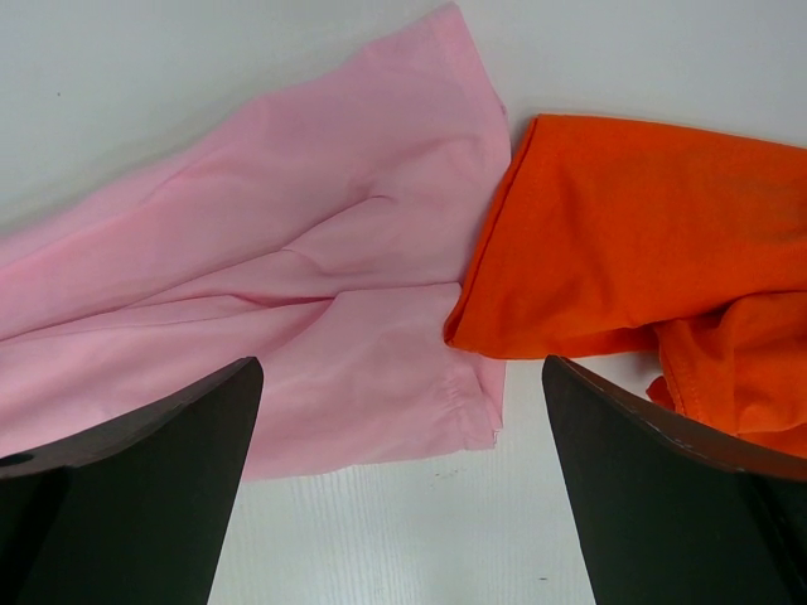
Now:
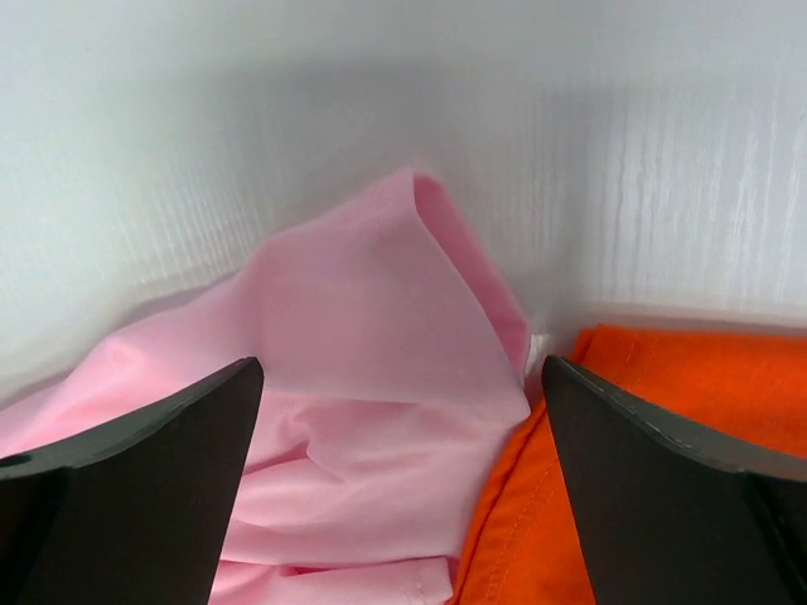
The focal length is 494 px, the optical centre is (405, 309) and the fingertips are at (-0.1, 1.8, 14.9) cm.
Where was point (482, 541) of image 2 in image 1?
[481, 268]
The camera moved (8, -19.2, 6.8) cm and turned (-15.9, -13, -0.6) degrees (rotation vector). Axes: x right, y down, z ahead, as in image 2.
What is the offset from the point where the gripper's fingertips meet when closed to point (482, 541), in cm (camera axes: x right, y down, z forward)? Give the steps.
Same point in image 1: (481, 268)
Lens distortion: small
With the camera's turn undone = (481, 268) rotated by (15.9, 13, 0.6) degrees = (614, 116)
Parallax in y = 116 - 541 = -425 px
Pixels from centre = 116 - 309 = -193 px
Depth = (focal length * move down - pixels from centre * move ahead) / parallax = (494 * (-19.2) - (-193) * 6.8) / (-425) = (-9484.8 - (-1312.4)) / (-425) = -8172.4 / (-425) = 19.2 cm
Right of the camera = (x - centre x) * depth / focal length = (482 - 405) * 19.2 / 494 = 3.0 cm
Down from the camera = (y - centre y) * depth / focal length = (541 - 309) * 19.2 / 494 = 9.0 cm
From the fingertips = (right, down, depth) - fingertips = (3.0, 9.0, 19.2) - (-0.1, 1.8, 14.9) = (3.1, 7.2, 4.3) cm
Is that point where the fingertips would close? no
